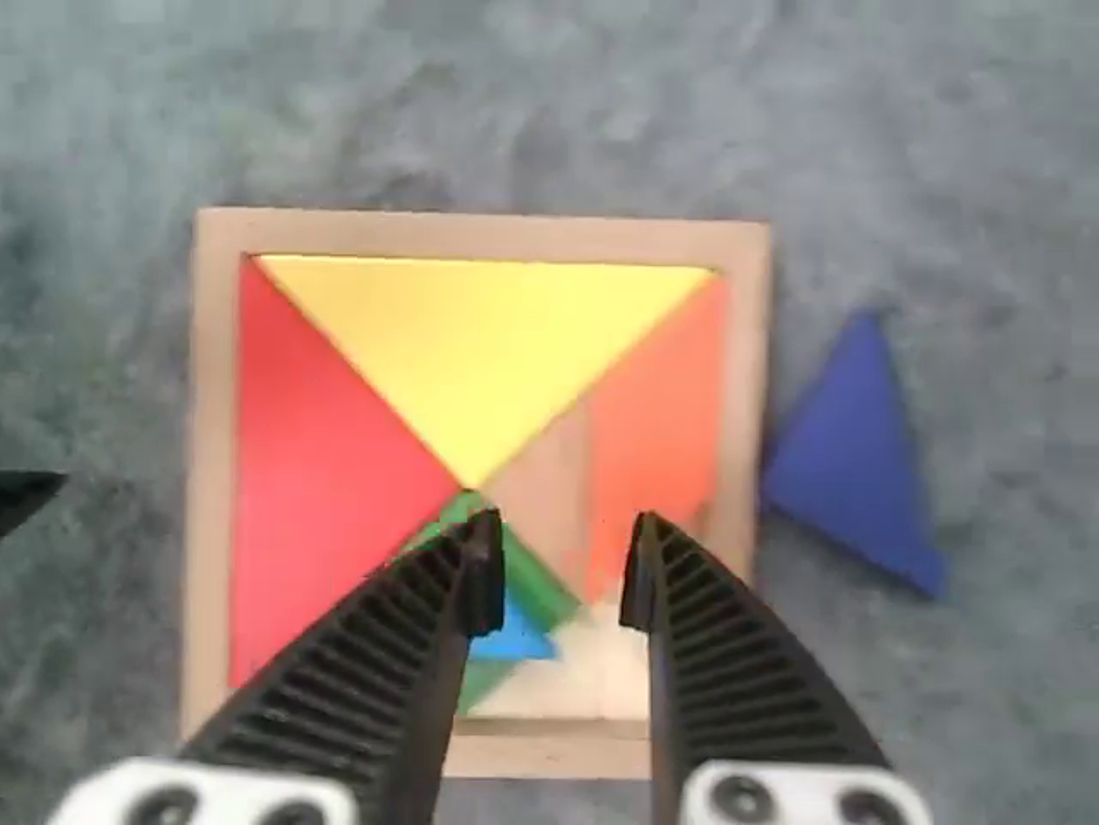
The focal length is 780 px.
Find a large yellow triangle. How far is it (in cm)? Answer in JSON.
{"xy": [471, 334], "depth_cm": 16.8}
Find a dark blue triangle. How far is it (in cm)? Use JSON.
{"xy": [852, 454], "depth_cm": 16.6}
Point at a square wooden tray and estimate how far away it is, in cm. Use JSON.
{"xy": [751, 394], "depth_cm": 16.5}
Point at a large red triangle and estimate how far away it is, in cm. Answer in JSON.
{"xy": [320, 473], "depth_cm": 16.9}
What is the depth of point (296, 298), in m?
0.169
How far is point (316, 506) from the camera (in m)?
0.169
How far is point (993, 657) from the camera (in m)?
0.175
